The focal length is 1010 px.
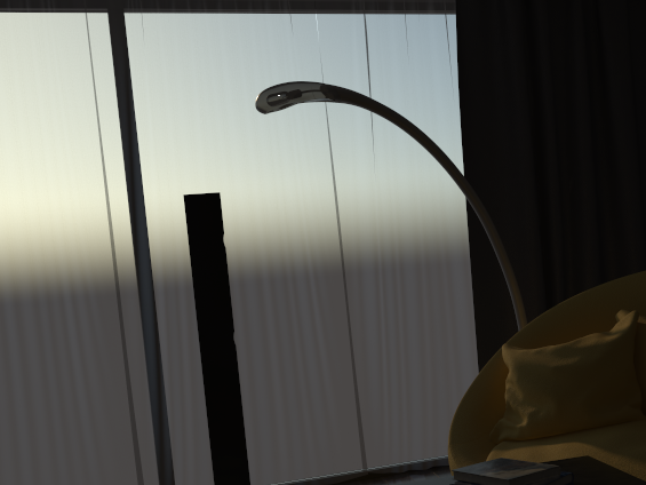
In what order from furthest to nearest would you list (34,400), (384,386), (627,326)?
1. (384,386)
2. (34,400)
3. (627,326)

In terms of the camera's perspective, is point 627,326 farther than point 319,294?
No

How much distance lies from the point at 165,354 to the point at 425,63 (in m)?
2.03

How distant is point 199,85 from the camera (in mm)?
5216

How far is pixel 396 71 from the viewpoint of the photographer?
17.7 ft

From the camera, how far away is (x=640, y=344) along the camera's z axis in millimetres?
3552

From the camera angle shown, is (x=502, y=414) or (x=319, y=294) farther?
(x=319, y=294)

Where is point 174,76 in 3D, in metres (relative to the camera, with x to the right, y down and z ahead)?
(-0.71, -0.81, 5.20)

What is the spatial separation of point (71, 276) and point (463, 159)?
6.36 feet

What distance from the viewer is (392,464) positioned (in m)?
5.27

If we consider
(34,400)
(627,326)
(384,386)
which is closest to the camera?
(627,326)

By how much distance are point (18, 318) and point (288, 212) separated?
1349 millimetres

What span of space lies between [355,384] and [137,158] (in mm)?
1541

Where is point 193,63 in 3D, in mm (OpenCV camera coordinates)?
(-612, -871, 5189)

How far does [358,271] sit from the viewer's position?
210 inches

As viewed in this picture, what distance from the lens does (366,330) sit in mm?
5299

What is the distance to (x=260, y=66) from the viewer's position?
523cm

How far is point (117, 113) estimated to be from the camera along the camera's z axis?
16.7 feet

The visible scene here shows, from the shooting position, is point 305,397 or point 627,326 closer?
point 627,326

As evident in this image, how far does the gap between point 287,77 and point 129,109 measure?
0.78m

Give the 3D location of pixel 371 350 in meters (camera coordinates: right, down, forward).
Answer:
(0.25, 0.56, 5.28)

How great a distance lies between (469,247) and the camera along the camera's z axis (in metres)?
5.00

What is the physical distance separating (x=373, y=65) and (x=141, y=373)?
196 centimetres
